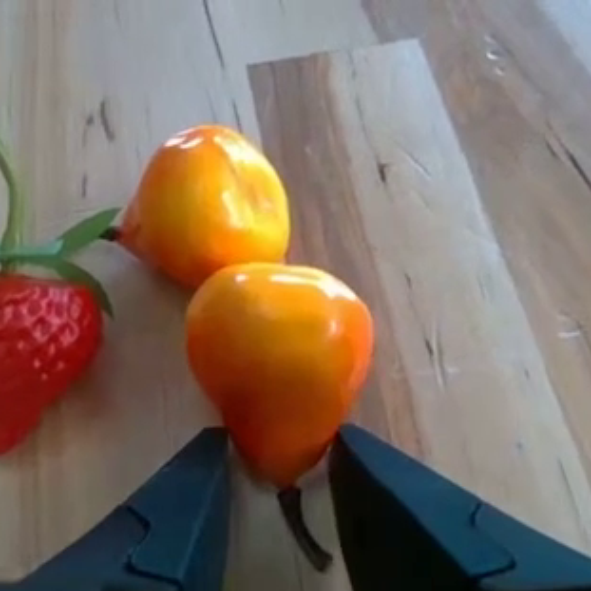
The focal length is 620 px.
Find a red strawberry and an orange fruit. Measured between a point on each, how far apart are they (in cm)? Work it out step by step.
Red strawberry: at (10, 352), depth: about 9.9 cm
Orange fruit: at (206, 200), depth: about 10.7 cm
Offset in the image plane: about 4.1 cm
Depth offset = 10.7 - 9.9 = 0.8 cm
Distance = sqrt(offset in the image plane^2 + depth offset^2) = sqrt(4.1^2 + 0.8^2) = 4.2 cm
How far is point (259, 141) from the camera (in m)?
0.141
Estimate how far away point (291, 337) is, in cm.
9.0
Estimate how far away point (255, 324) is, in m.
0.091
